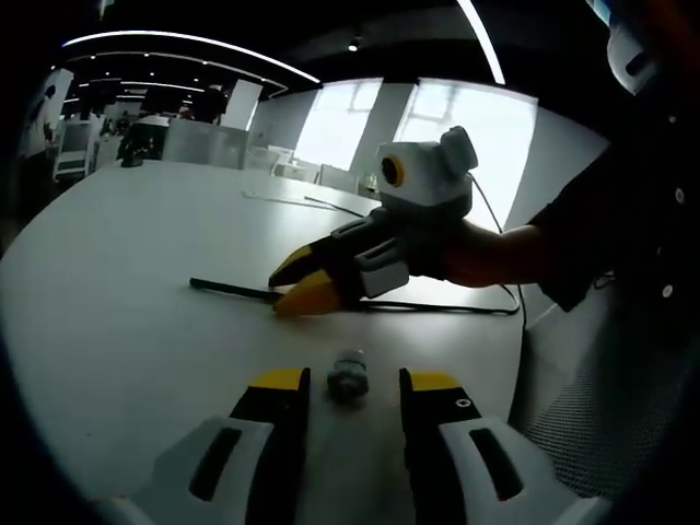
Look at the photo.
Q1. Which sits further from the lens, the surface at x=336, y=388 or the surface at x=476, y=279?
A1. the surface at x=476, y=279

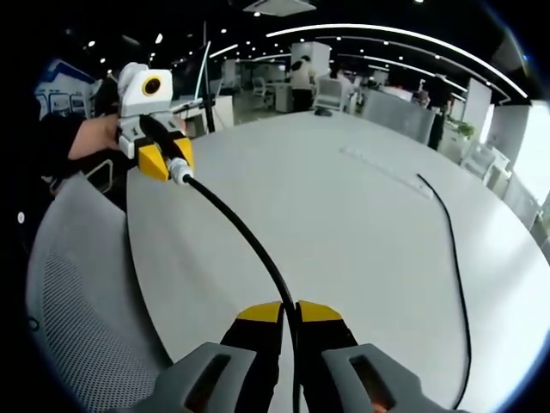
Q2. Which sits further from the lens, the surface at x=161, y=246 or the gland at pixel x=180, y=174?
A2. the surface at x=161, y=246

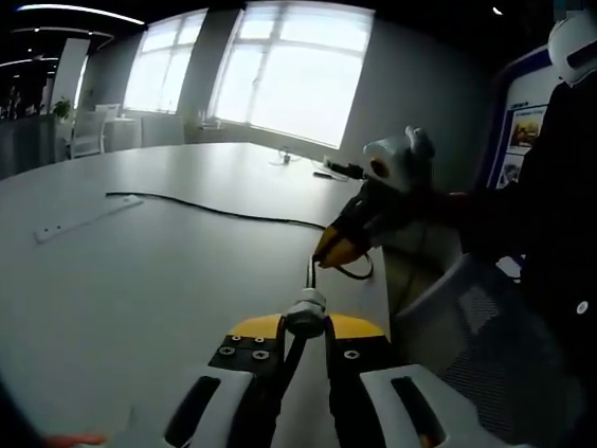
Q3. Which sits further from the lens, the surface at x=133, y=250 or the gland at pixel x=305, y=311?
A3. the surface at x=133, y=250

